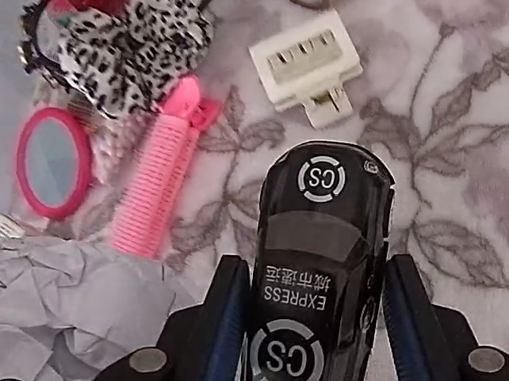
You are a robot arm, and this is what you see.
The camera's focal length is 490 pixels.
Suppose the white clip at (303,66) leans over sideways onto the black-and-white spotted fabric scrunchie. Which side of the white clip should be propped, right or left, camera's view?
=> left
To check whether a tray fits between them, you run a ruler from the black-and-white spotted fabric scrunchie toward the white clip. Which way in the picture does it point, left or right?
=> right
